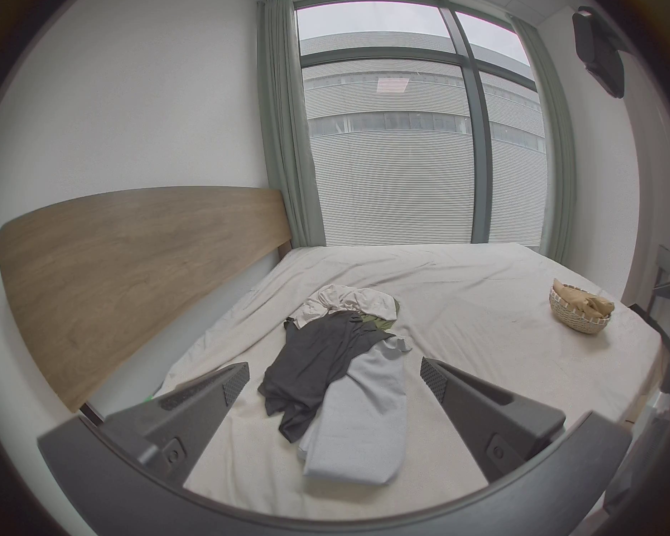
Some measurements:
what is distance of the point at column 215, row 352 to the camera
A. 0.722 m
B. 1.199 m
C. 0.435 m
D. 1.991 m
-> C
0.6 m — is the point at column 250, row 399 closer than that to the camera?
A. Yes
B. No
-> A
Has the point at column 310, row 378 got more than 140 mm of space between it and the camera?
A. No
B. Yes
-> B
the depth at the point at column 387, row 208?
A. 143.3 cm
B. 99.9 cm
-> A
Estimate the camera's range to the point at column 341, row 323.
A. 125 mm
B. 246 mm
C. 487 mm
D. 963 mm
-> C
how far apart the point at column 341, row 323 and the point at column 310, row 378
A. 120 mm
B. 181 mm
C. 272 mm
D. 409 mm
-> B
